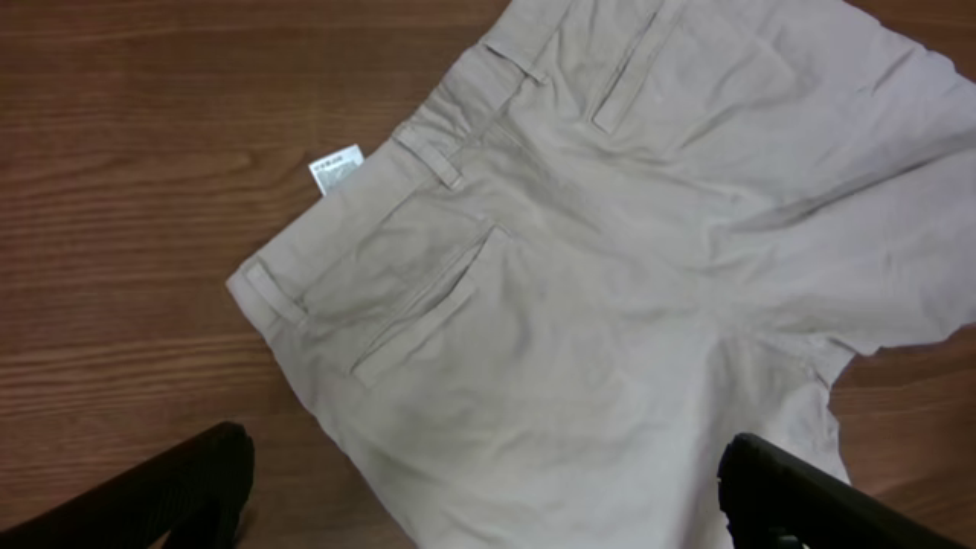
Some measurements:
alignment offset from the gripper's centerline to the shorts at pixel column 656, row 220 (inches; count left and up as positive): -5, -2
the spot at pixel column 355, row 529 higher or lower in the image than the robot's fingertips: lower
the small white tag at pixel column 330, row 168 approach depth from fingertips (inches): 11
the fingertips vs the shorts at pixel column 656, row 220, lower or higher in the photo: lower
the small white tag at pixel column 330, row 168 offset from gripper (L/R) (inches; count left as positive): +4
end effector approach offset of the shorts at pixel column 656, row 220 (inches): 11
